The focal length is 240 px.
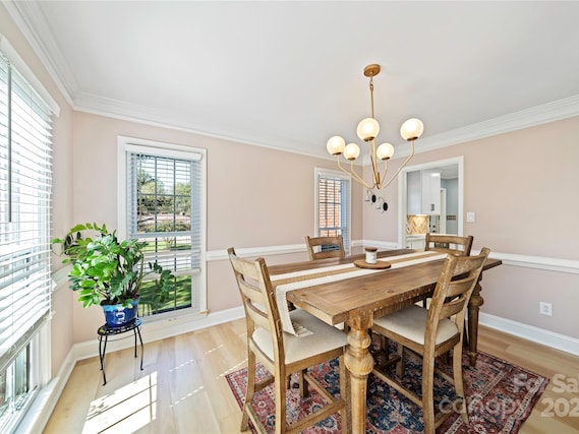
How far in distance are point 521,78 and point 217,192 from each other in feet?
9.85

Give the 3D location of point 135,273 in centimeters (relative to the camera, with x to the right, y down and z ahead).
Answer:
(-119, 44, 184)

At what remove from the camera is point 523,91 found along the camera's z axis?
205cm

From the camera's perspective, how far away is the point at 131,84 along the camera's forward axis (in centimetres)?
201

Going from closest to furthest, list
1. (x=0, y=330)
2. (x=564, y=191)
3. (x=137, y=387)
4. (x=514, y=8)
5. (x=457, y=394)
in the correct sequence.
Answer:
(x=0, y=330) < (x=514, y=8) < (x=457, y=394) < (x=137, y=387) < (x=564, y=191)

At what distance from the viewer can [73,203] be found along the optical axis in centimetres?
215

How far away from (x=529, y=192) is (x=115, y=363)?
4.37m

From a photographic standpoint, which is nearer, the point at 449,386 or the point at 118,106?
the point at 449,386

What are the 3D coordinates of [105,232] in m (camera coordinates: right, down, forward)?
(-1.46, 0.12, 1.89)

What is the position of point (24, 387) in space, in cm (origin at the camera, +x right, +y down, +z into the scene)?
(-165, 107, 150)

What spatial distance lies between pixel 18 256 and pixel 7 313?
332 millimetres

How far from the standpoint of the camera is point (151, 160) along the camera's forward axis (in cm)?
249

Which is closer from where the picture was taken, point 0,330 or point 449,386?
point 0,330

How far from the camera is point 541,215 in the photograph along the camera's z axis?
7.79 feet

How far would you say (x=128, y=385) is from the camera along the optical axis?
1.83m

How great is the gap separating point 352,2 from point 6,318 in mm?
2231

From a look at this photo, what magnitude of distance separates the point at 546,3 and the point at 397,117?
1384mm

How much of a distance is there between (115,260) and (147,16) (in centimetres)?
155

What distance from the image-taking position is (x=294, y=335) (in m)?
1.33

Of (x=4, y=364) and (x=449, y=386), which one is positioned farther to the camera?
(x=449, y=386)

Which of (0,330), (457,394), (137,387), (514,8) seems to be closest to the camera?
(0,330)

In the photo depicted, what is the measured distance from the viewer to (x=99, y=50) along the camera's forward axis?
1.60 metres

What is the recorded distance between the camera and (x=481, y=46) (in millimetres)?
1486
